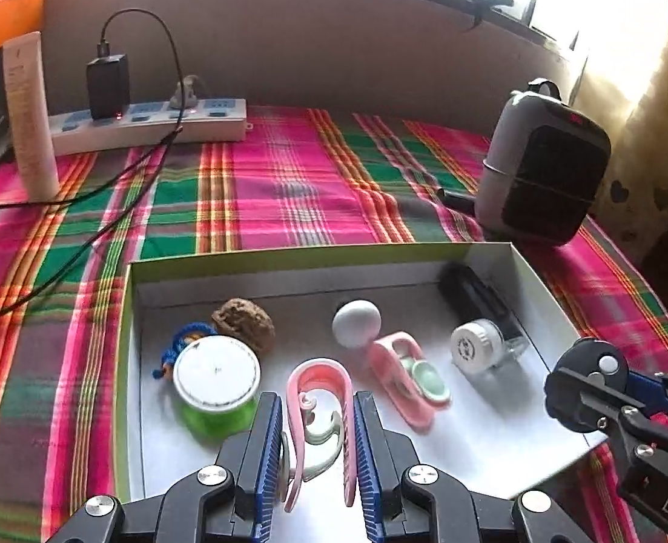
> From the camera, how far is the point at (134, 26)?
around 38.8 centimeters
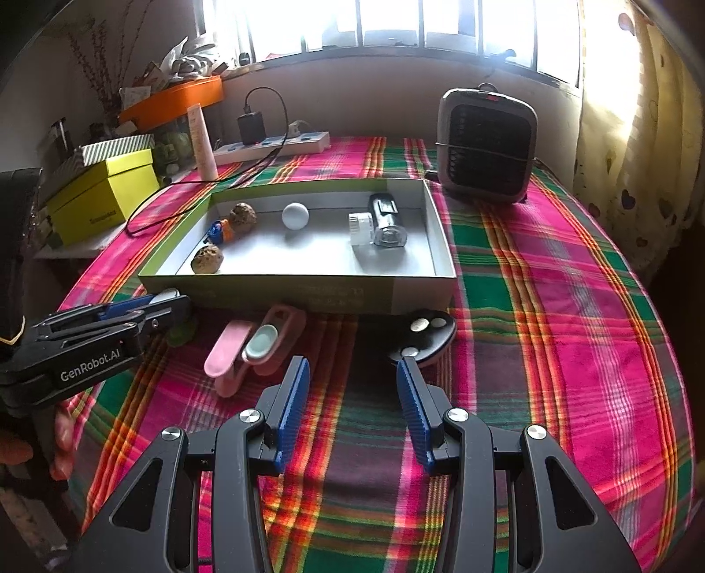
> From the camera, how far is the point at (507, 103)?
around 19.9 centimeters
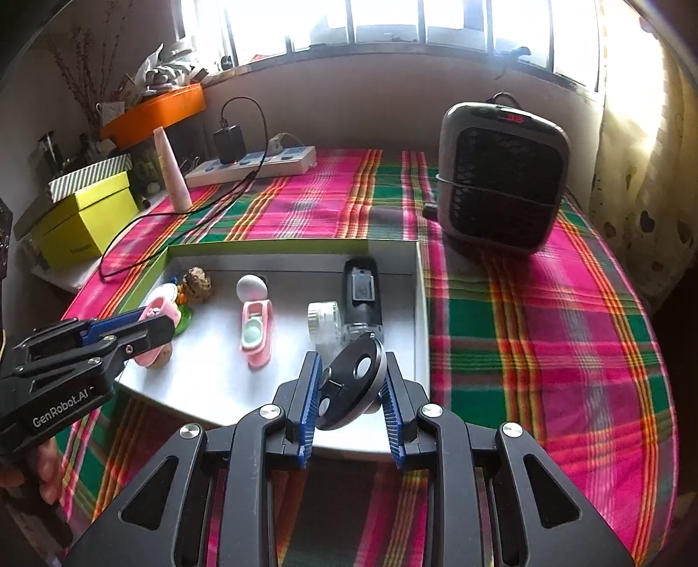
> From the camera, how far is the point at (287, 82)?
around 43.2 centimeters
